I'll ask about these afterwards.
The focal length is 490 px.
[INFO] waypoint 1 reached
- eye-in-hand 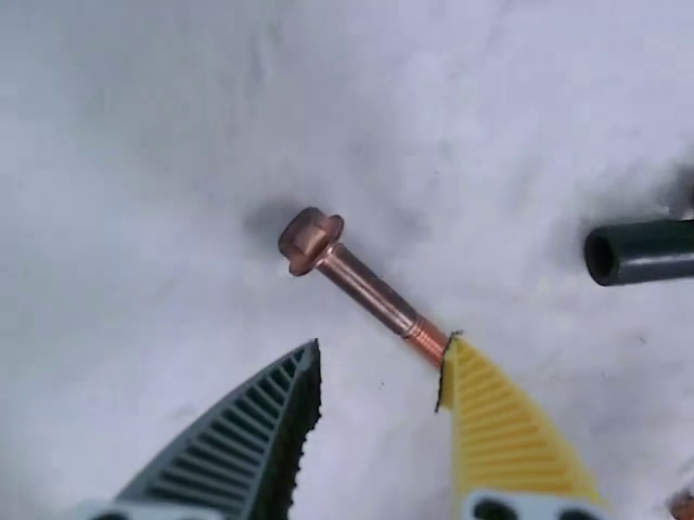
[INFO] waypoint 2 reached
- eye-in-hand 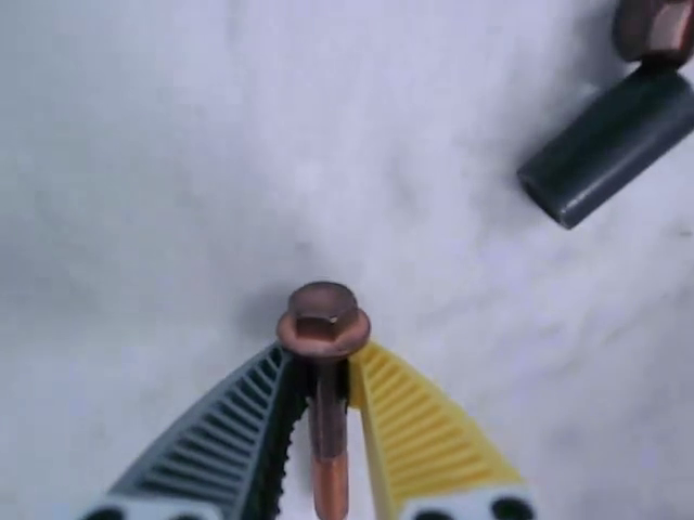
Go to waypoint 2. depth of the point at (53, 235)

Measured from the camera, the point at (53, 235) is 0.129 metres away.

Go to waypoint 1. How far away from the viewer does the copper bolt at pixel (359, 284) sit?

Looking through the camera, the copper bolt at pixel (359, 284) is about 0.150 metres away.

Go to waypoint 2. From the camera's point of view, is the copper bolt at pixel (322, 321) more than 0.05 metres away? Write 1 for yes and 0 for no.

1

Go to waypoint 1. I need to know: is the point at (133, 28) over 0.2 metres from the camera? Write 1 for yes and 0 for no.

0

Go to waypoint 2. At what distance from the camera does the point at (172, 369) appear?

The z-distance from the camera to the point at (172, 369) is 0.139 metres.

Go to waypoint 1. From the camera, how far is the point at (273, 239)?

The z-distance from the camera to the point at (273, 239) is 0.153 metres.

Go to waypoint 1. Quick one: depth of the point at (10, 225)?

Along the camera's viewing axis, the point at (10, 225) is 0.141 metres out.

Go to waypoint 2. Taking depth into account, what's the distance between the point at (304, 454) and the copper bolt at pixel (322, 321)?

The point at (304, 454) and the copper bolt at pixel (322, 321) are 0.051 metres apart.

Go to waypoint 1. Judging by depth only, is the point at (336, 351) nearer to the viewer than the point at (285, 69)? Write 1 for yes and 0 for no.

0

